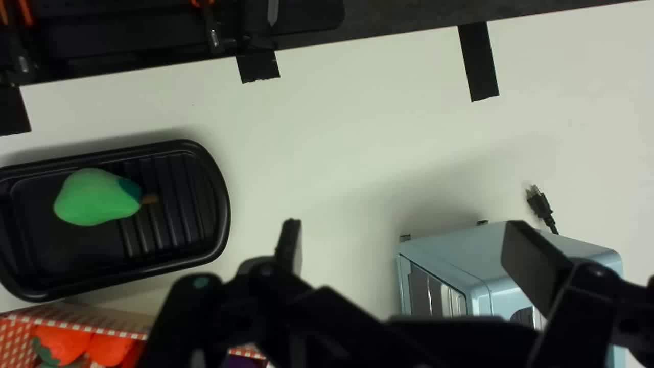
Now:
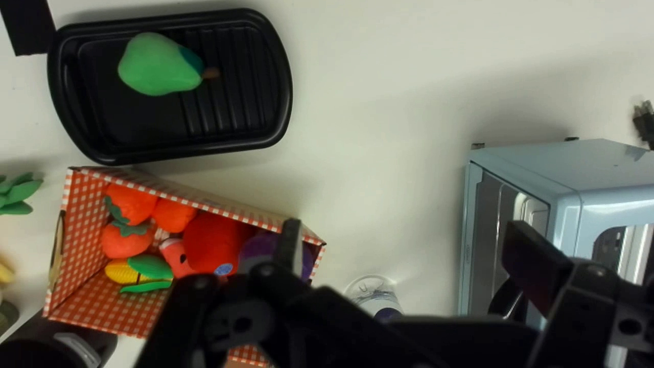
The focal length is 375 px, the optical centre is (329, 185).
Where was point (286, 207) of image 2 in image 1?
hidden
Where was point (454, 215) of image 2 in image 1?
[395, 303]
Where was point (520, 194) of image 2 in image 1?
[443, 285]
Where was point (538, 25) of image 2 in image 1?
[436, 133]
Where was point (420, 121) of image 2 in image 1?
[351, 221]
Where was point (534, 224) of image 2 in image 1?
[458, 312]
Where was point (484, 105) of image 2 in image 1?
[404, 201]
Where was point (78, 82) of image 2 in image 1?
[9, 221]
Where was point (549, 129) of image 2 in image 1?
[462, 215]
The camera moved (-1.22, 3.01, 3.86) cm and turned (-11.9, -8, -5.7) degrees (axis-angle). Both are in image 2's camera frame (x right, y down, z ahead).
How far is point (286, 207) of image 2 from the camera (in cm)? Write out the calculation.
Same point in image 1: hidden, so can't triangulate
Depth by eye ~ 50.0 cm
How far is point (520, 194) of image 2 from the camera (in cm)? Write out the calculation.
Same point in image 1: (443, 285)
Lens distortion: small
With the camera's turn undone = (443, 285) rotated by (11.9, 8, 5.7) degrees = (491, 221)
Shift in x = 491 - 520 = -29 px
Pixels from centre = 491 - 329 = 162 px
Depth = (focal length * move right - pixels from centre * move ahead) / shift = (375 * (-1.22) - 162 * 3.86) / (-29) = (-457.5 - 625.32) / (-29) = -1082.82 / (-29) = 37.3 cm
